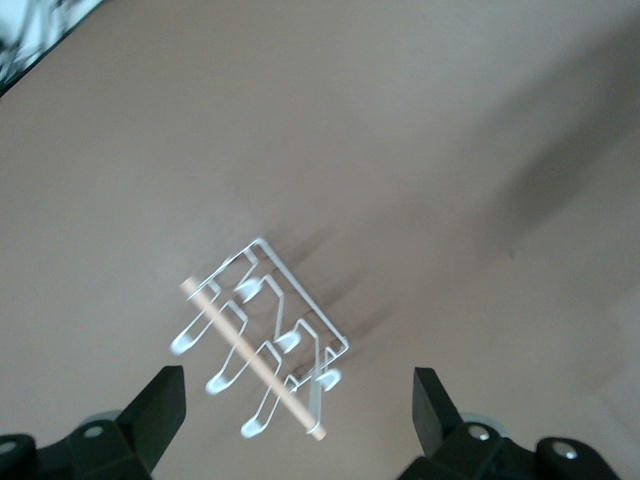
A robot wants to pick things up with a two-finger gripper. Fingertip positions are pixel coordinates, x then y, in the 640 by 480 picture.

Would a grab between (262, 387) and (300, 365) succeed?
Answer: Yes

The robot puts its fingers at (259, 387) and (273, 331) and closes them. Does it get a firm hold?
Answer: Yes

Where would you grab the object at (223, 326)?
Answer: [[259, 380], [283, 350]]

